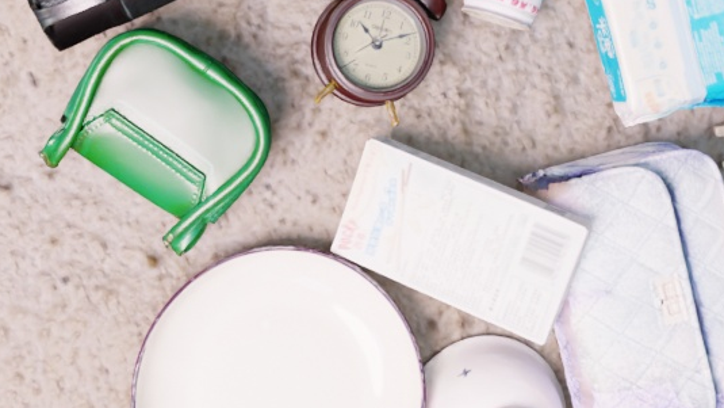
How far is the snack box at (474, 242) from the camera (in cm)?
82.2
